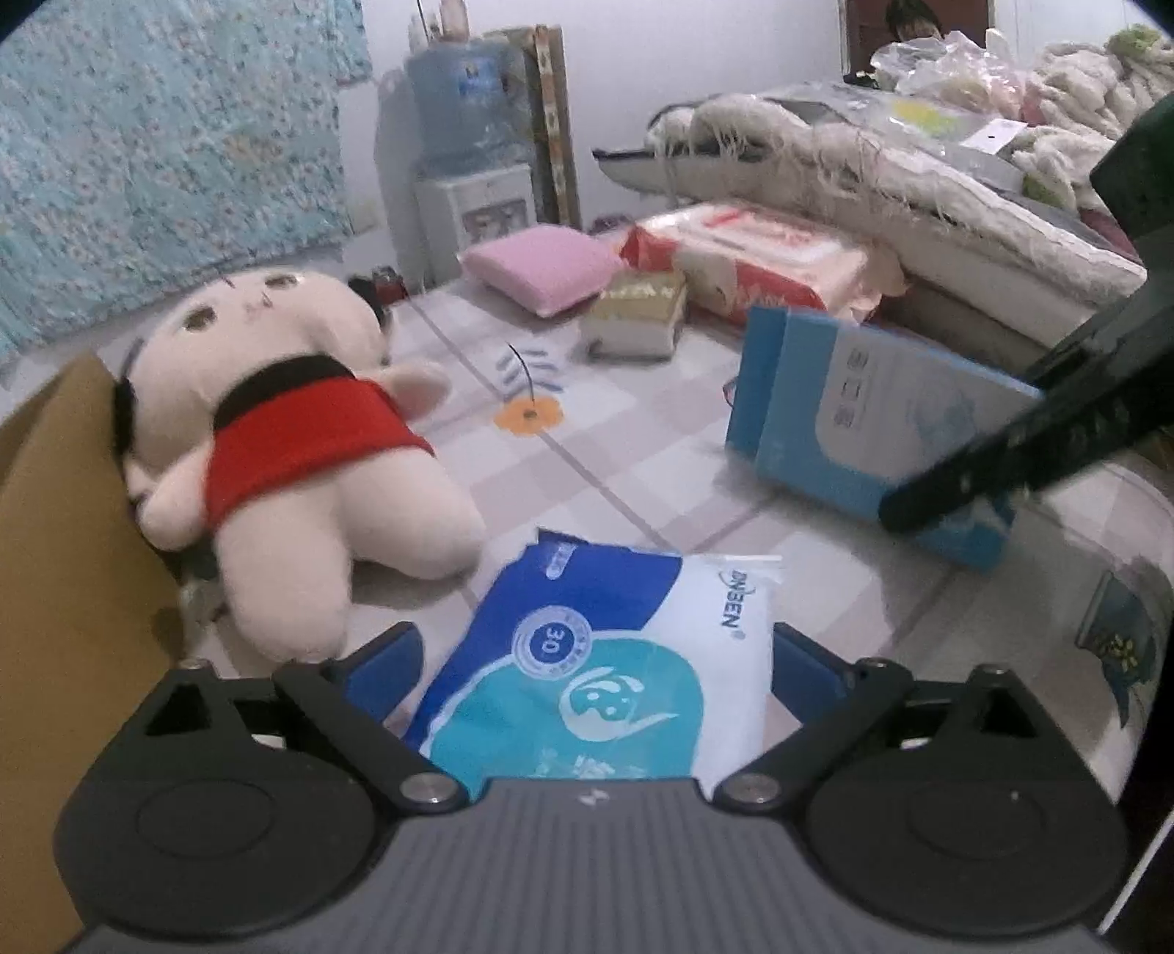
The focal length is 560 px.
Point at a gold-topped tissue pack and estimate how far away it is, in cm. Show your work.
Location: (638, 312)
Opposite edges: (583, 314), (683, 317)
Span in pixels = √((683 − 583)² + (317 − 314)²) = 100 px
True span ≈ 5.8 cm
Distance from the camera = focal length × true span / span in pixels = 560 × 5.8 / 100 = 32.5 cm
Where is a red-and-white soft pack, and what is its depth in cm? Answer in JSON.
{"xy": [755, 263], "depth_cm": 30.7}
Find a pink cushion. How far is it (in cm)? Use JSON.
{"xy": [543, 263], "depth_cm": 36.3}
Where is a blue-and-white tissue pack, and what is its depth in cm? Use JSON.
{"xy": [588, 661], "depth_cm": 12.6}
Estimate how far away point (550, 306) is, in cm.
34.3
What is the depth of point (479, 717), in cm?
12.0
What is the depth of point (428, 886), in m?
0.04
